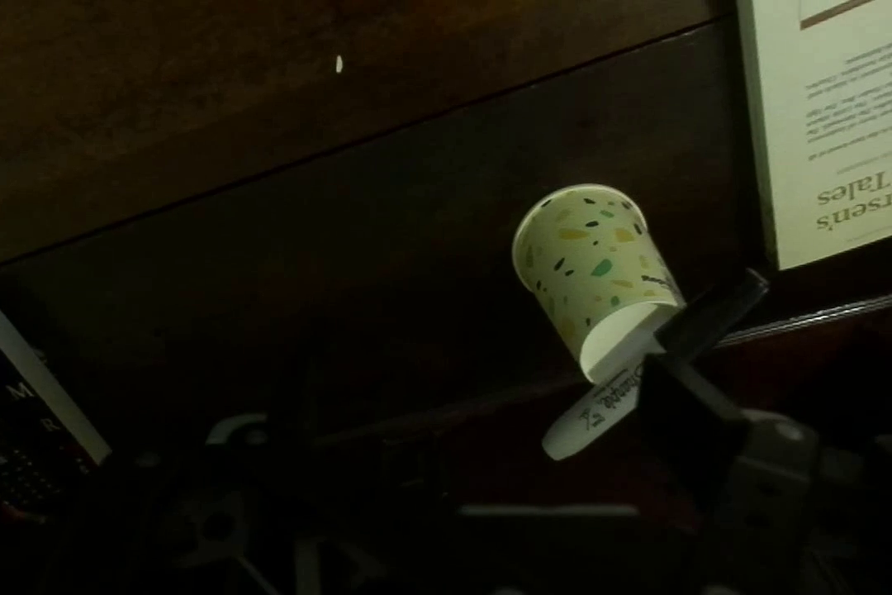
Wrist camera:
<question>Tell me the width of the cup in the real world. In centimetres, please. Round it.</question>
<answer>7 centimeters</answer>
